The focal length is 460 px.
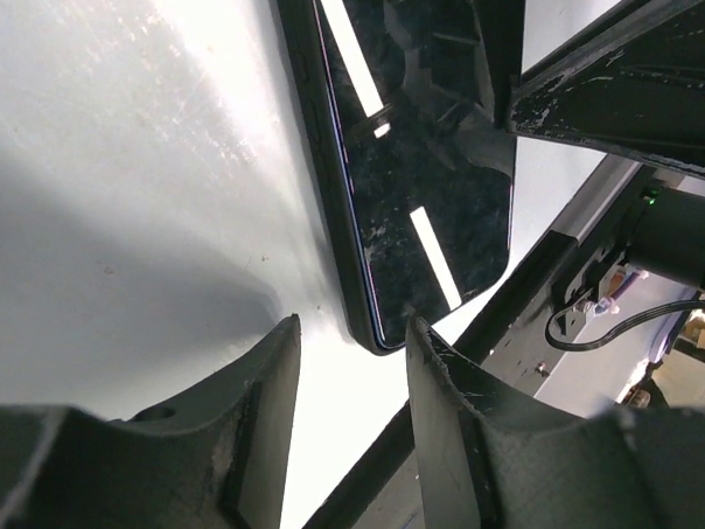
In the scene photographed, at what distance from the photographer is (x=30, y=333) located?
0.101m

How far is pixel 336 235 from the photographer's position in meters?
0.149

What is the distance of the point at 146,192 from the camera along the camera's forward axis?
0.350 ft

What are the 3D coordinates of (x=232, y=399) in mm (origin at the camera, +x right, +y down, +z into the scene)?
(-21, 24, 81)

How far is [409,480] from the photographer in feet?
0.891

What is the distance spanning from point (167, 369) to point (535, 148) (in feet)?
0.621

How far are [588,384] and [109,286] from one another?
0.540 meters

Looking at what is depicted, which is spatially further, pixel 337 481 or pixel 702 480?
pixel 337 481

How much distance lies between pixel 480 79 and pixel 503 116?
0.019 metres

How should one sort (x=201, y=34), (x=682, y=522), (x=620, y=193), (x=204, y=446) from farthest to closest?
(x=620, y=193)
(x=201, y=34)
(x=204, y=446)
(x=682, y=522)

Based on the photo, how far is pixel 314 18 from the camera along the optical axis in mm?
108

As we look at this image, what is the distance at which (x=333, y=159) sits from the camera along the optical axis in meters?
0.130

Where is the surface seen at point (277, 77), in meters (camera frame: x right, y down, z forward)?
(-0.019, -0.048, 0.118)

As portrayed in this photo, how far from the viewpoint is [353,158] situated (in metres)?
0.132

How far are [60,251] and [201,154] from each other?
0.038m

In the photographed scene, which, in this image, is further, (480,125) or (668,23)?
(480,125)

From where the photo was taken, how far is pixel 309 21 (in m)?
0.108

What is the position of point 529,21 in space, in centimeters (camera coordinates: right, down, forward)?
(7.0, -9.5, 17.9)

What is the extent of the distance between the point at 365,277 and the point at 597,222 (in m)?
0.233

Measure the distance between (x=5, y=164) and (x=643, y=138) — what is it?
0.165 m

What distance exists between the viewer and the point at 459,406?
0.251 ft

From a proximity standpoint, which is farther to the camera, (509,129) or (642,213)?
(642,213)

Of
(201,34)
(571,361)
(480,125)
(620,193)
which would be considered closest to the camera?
(201,34)
